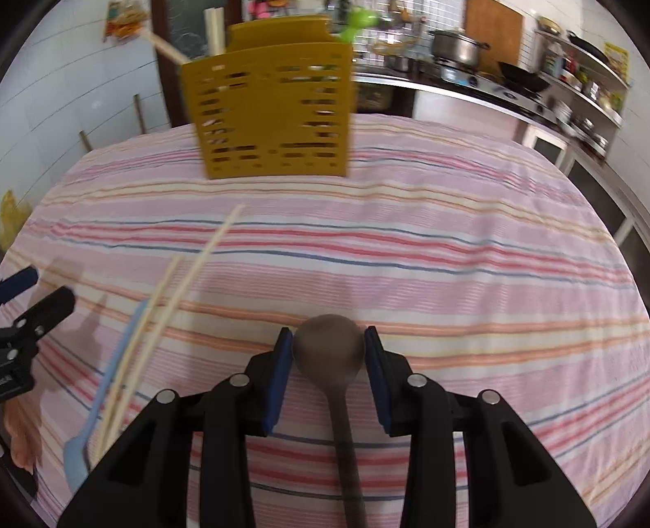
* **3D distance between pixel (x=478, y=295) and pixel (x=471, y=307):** 1.1 centimeters.
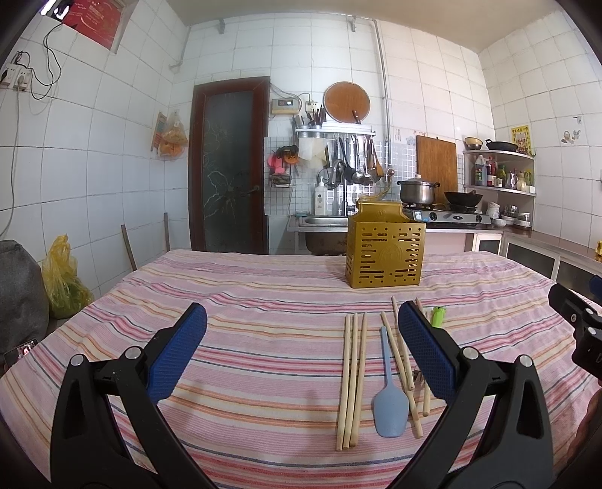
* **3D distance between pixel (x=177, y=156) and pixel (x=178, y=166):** 8.8 centimeters.
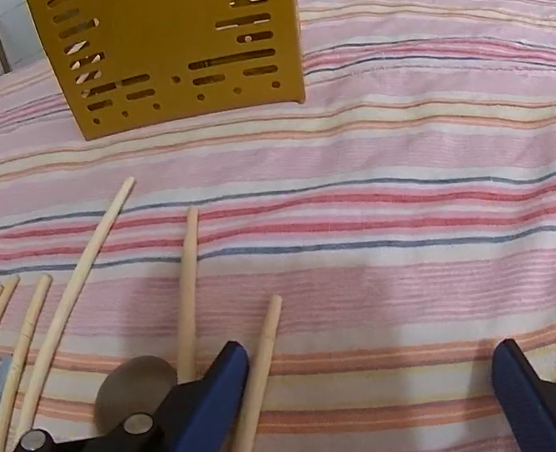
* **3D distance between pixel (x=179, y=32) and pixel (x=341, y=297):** 16.3 centimeters.
